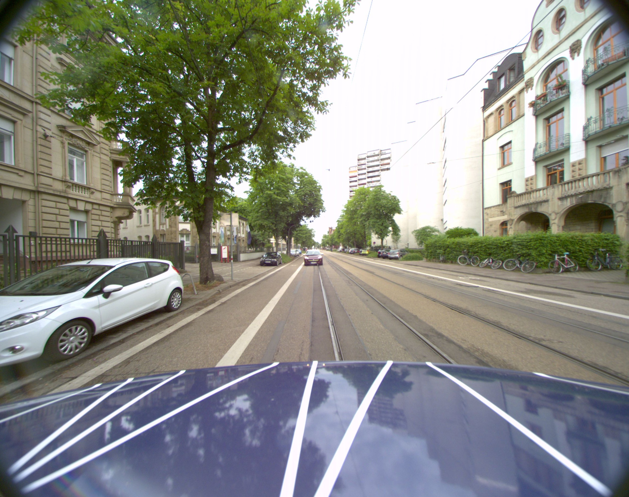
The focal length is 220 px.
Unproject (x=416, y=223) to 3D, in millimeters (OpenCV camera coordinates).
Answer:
(19347, -5270, 42293)

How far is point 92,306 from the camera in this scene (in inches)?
148

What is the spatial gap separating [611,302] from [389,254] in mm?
22492

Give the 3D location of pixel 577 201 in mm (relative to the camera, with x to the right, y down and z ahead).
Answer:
(15140, -2878, 12792)

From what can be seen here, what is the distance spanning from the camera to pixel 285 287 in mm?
9732

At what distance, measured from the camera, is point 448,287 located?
342 inches

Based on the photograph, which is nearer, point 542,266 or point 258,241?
point 542,266

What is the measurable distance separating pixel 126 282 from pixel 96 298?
1.28 metres

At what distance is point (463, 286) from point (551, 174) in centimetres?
1698

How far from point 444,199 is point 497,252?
82.1ft

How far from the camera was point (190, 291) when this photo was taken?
8663 millimetres

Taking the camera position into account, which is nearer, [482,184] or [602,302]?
[602,302]

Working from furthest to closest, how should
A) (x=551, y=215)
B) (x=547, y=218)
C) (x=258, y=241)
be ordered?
(x=258, y=241), (x=547, y=218), (x=551, y=215)

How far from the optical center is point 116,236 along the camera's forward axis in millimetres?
17118

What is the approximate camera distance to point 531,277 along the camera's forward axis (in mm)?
10534

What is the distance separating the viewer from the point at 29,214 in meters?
11.3

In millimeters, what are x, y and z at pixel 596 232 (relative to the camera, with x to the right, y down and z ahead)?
(17004, -1129, 13364)

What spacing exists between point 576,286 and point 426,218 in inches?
1205

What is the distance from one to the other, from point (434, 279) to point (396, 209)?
85.4 feet

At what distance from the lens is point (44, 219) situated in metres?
11.8

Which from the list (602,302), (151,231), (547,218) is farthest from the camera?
(151,231)

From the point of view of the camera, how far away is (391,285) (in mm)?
9161

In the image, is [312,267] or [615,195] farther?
[312,267]
